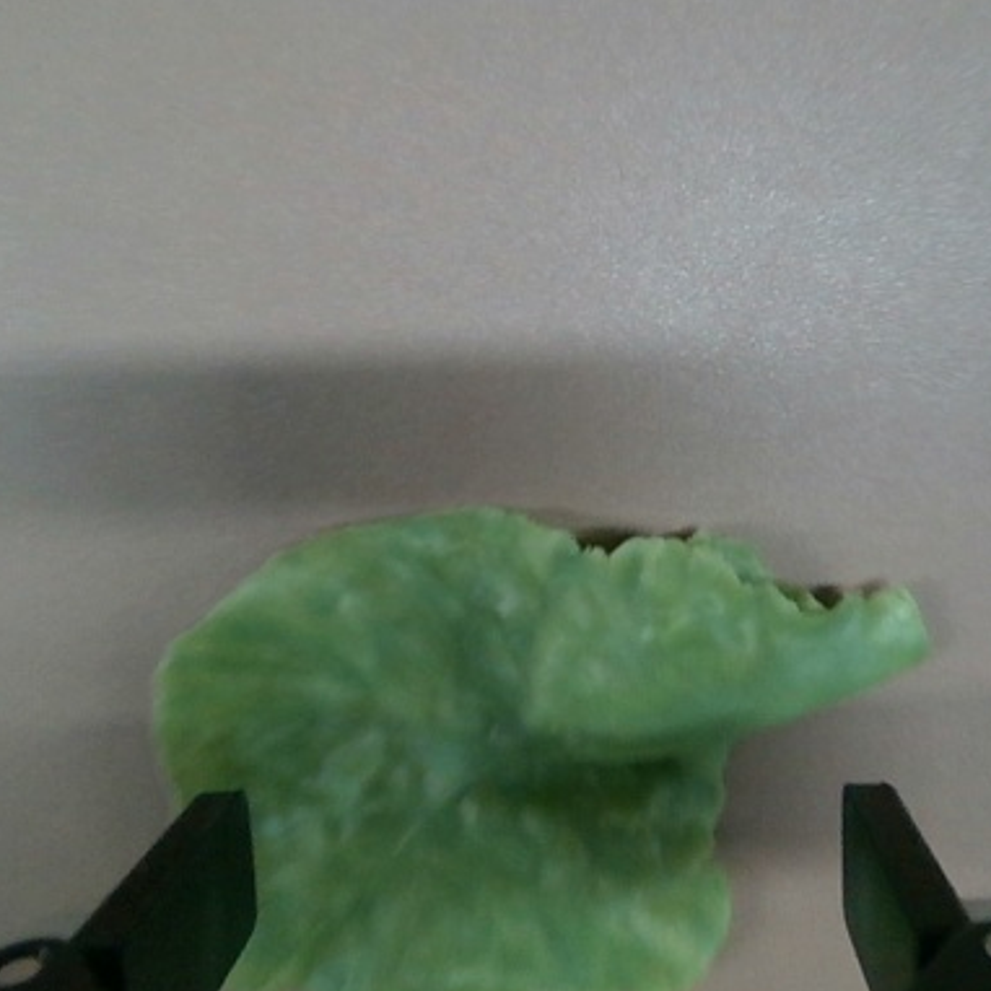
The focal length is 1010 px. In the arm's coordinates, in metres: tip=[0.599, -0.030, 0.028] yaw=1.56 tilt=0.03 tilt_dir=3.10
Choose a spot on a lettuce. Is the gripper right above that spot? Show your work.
Lettuce: at (473, 717)
Going straight down, the gripper lands at: (554, 768)
Offset right in the image: about -0.013 m
Offset up in the image: about 0.010 m
Image right, in the arm's axes = (cos(yaw), sin(yaw)) = (cos(1.56), sin(1.56)) = (0.011, 1.000)
Image up, in the arm's axes = (-sin(yaw), cos(yaw)) = (-1.000, 0.011)
Move = offset right * image right + offset up * image up = -0.013 * (0.011, 1.000) + 0.010 * (-1.000, 0.011) = (-0.010, -0.013) m
Goal = tip + move = (0.599, -0.030) + (-0.010, -0.013) = (0.589, -0.043) m
Length of the move = sqrt((-0.010)^2 + (-0.013)^2) = 0.016 m
Lined up (within 0.02 m)? 0.016 < 0.02, so yes
